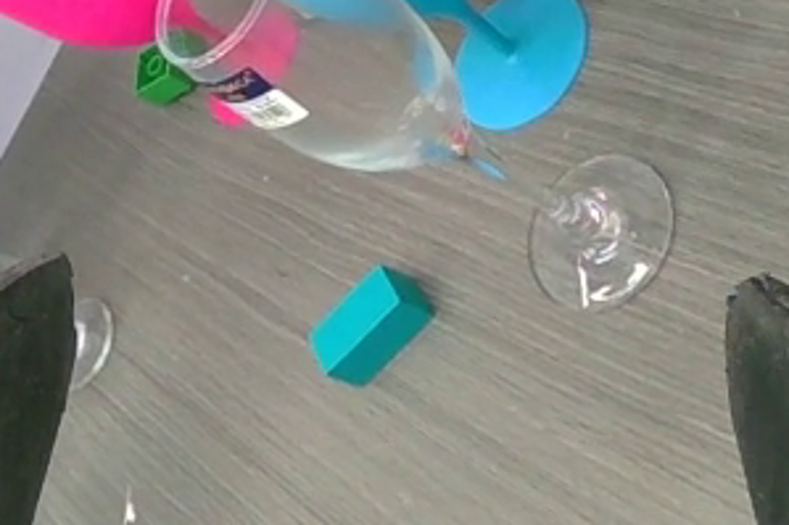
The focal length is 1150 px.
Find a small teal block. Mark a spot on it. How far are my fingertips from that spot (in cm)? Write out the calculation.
Where the fingertips would meet: at (388, 288), depth ~ 14.9 cm
Small teal block: at (378, 315), depth ~ 49.9 cm
Ahead = object depth - fingertip depth = 49.9 - 14.9 = 35.0 cm
Right of the fingertips ~ -1.2 cm
Down from the fingertips ~ 5.1 cm
Straight-line distance = sqrt(ahead**2 + right**2 + down**2) = sqrt(35.0**2 + (-1.2)**2 + 5.1**2) = 35.4 cm
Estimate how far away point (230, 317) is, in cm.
60.0
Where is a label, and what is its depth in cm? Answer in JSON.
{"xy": [254, 101], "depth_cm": 32.7}
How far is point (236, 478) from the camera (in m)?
0.553
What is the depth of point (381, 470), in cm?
49.8
